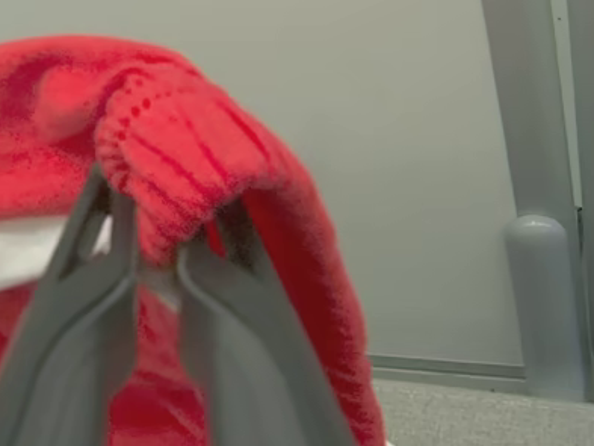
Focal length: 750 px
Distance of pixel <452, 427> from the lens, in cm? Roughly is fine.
The depth is 35 cm.
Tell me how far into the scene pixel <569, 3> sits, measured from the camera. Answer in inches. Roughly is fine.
That's 17 in.
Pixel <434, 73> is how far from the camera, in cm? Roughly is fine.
Somewhere near 48 cm.
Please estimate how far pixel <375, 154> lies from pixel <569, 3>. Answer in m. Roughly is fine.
About 0.15 m, straight-line.
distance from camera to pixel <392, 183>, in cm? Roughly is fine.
About 55 cm from the camera.
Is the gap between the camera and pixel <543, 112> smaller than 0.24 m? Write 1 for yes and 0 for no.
0
